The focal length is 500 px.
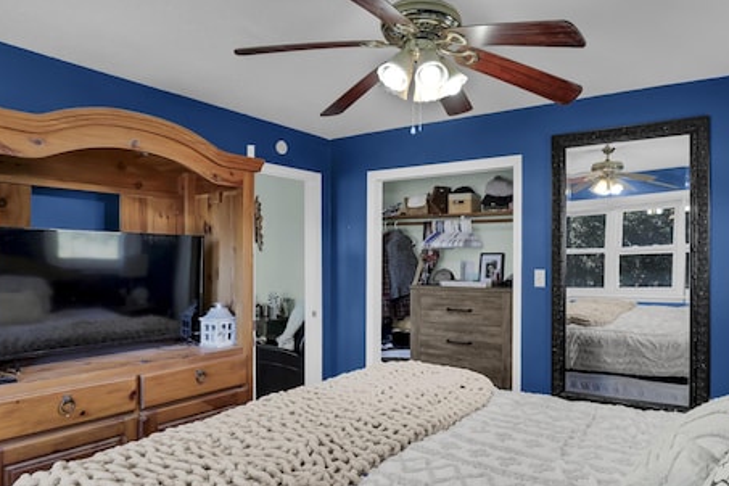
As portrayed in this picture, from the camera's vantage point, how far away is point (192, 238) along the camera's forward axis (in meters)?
3.06

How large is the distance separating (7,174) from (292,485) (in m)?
2.28

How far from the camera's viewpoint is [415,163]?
4.01 metres

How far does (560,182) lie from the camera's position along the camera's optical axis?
10.8ft

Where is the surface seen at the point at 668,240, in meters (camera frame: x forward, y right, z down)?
(2.96, 1.88, -0.01)

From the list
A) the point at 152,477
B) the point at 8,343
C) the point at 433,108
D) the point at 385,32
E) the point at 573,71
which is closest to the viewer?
the point at 152,477

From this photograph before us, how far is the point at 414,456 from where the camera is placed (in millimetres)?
1540

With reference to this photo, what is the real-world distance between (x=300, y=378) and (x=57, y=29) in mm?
3236

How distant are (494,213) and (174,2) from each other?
9.72 feet

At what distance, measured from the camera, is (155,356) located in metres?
2.68

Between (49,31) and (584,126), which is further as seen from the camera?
(584,126)

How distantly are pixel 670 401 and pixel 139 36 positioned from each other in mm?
3552

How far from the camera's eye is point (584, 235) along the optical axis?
3.24 meters

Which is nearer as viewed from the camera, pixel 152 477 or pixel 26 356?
pixel 152 477

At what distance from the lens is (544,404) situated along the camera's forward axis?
2.11 metres

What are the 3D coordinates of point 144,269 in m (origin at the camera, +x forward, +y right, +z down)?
(2.84, -1.21, 0.15)

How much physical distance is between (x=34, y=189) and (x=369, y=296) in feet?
7.98

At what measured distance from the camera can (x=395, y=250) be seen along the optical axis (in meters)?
5.32

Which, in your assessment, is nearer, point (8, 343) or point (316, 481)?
point (316, 481)

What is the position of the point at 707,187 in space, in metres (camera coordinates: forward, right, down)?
(2.81, 2.02, -0.33)

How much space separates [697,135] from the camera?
2838mm

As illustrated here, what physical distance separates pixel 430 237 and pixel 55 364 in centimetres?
345

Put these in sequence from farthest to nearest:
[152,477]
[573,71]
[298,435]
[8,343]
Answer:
[573,71]
[8,343]
[298,435]
[152,477]
